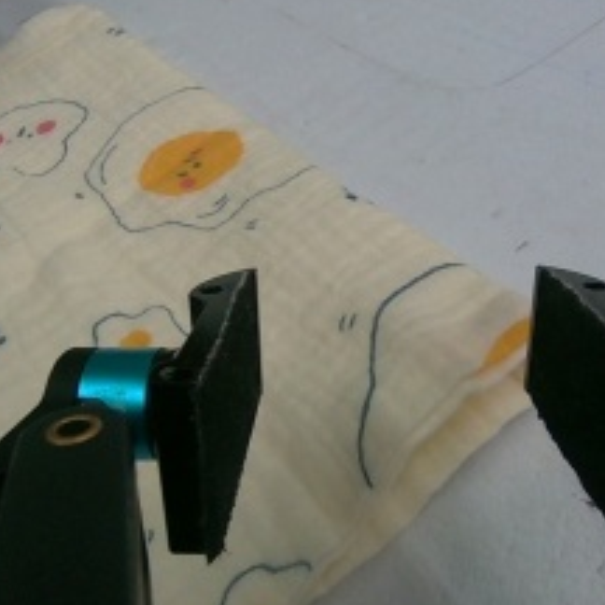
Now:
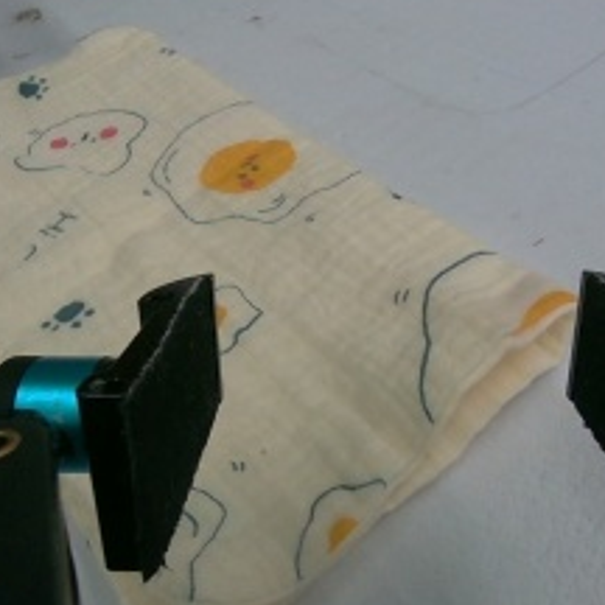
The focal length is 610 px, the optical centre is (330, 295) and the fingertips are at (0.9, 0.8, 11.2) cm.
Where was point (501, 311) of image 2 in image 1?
[462, 343]
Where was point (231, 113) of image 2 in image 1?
[176, 100]
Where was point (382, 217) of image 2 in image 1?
[333, 222]
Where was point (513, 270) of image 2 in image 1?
[484, 288]
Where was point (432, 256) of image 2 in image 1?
[387, 271]
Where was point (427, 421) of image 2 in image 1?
[364, 485]
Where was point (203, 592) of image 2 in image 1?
out of view
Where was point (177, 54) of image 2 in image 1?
[125, 34]
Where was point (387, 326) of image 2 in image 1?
[330, 359]
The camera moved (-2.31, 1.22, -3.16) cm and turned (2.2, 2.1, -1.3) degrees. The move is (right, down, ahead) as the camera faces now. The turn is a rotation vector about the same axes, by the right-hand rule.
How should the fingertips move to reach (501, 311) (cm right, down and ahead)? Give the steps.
In image 1: (462, 343)
Lens distortion: small
Corrected for the turn = (462, 343) rotated by (-2.2, -2.1, 1.3) degrees = (438, 369)
Disparity in x = 438 − 501 = -63 px
Pixels from centre = 438 − 330 = 108 px
Depth = (focal length × move right − pixels from centre × move ahead) / disparity = (610 × (-2.31) − 108 × (-3.16)) / (-63) = (-1409.1 − (-341.28)) / (-63) = -1067.82 / (-63) = 16.9 cm
Right of the camera = (x − centre x) × depth / focal length = (501 − 330) × 16.9 / 610 = 4.7 cm
Down from the camera = (y − centre y) × depth / focal length = (311 − 295) × 16.9 / 610 = 0.4 cm
From the fingertips = (right, down, depth) − fingertips = (4.7, 0.4, 16.9) − (0.9, 0.8, 11.2) = (3.8, -0.4, 5.7) cm
Between the fingers? no
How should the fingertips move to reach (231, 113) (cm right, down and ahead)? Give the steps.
In image 1: (176, 100)
Lens distortion: small
Corrected for the turn = (176, 100) rotated by (-2.2, -2.1, 1.3) degrees = (158, 120)
Disparity in x = 158 − 231 = -73 px
Pixels from centre = 158 − 330 = -172 px
Depth = (focal length × move right − pixels from centre × move ahead) / disparity = (610 × (-2.31) − (-172) × (-3.16)) / (-73) = (-1409.1 − 543.52) / (-73) = -1952.62 / (-73) = 26.7 cm
Right of the camera = (x − centre x) × depth / focal length = (231 − 330) × 26.7 / 610 = -4.3 cm
Down from the camera = (y − centre y) × depth / focal length = (113 − 295) × 26.7 / 610 = -8.0 cm
From the fingertips = (right, down, depth) − fingertips = (-4.3, -8.0, 26.7) − (0.9, 0.8, 11.2) = (-5.2, -8.8, 15.5) cm
Between the fingers? no
